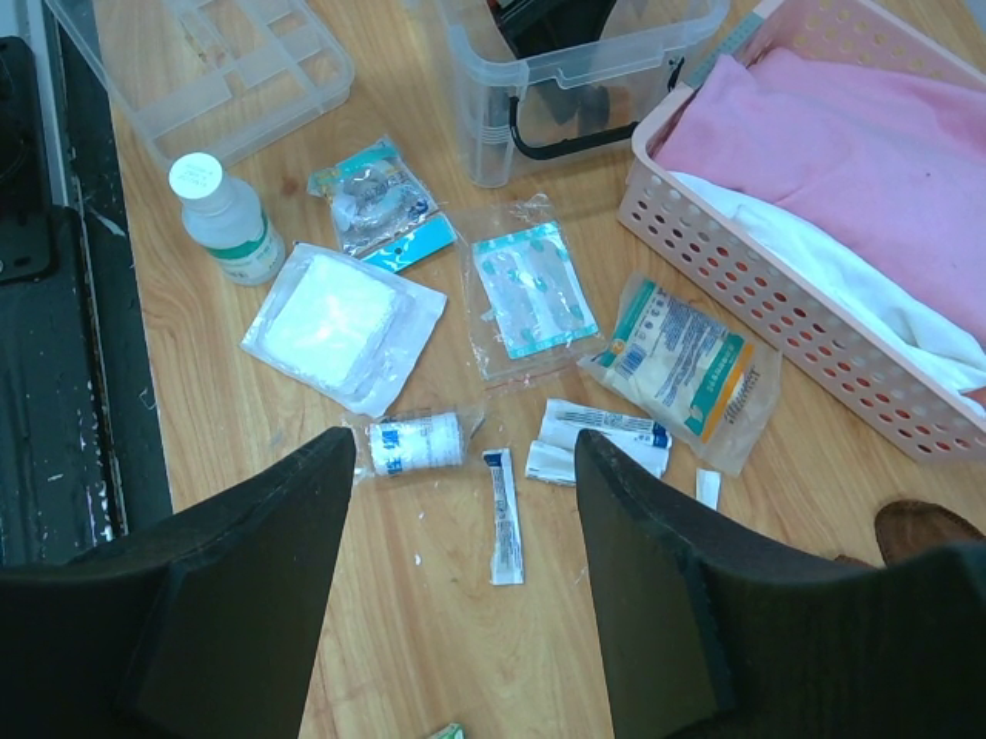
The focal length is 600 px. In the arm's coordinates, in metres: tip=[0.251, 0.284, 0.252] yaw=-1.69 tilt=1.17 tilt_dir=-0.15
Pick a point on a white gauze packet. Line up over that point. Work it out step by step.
White gauze packet: pixel (347, 327)
Going straight down, the gripper lands at: (448, 508)
Gap right in the image ≈ -0.069 m
Gap up in the image ≈ 0.114 m
Image right, in the arm's axes = (cos(yaw), sin(yaw)) = (cos(-1.69), sin(-1.69)) = (-0.119, -0.993)
Image up, in the arm's axes = (-sin(yaw), cos(yaw)) = (0.993, -0.119)
Move = gap right × image right + gap up × image up = -0.069 × (-0.119, -0.993) + 0.114 × (0.993, -0.119) = (0.121, 0.055) m
Goal = tip + move = (0.251, 0.284) + (0.121, 0.055) = (0.372, 0.339) m
Length of the move = √(0.121² + 0.055²) = 0.133 m
Lined up already (within 0.02 m)? 0.133 ≥ 0.02, so no
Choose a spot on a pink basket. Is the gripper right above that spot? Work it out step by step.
Pink basket: pixel (926, 422)
Going straight down, the gripper lands at: (448, 508)
Gap right in the image ≈ 0.283 m
Gap up in the image ≈ 0.049 m
Image right, in the arm's axes = (cos(yaw), sin(yaw)) = (cos(-1.69), sin(-1.69)) = (-0.119, -0.993)
Image up, in the arm's axes = (-sin(yaw), cos(yaw)) = (0.993, -0.119)
Move = gap right × image right + gap up × image up = 0.283 × (-0.119, -0.993) + 0.049 × (0.993, -0.119) = (0.015, -0.287) m
Goal = tip + move = (0.251, 0.284) + (0.015, -0.287) = (0.266, -0.003) m
Length of the move = √(0.015² + (-0.287)²) = 0.287 m
Lined up (within 0.02 m)? 0.287 ≥ 0.02, so no
